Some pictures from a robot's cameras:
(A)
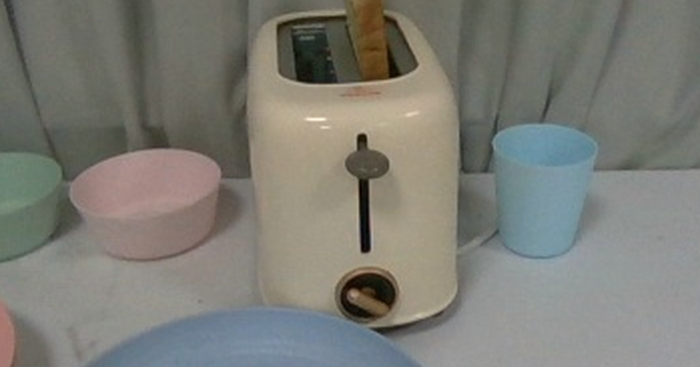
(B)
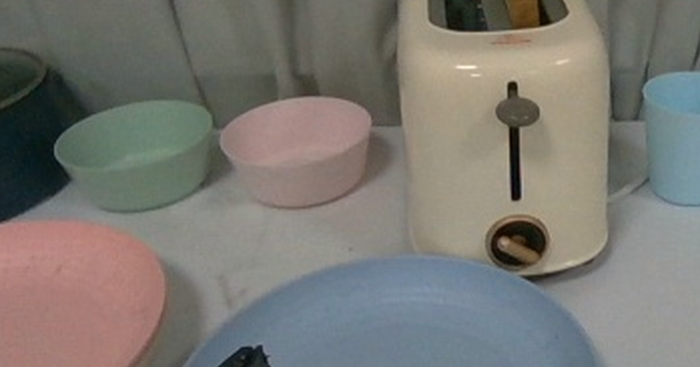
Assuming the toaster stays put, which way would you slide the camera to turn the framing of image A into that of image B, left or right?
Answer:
left
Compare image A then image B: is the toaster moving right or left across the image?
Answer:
right
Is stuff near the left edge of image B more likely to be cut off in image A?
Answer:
yes
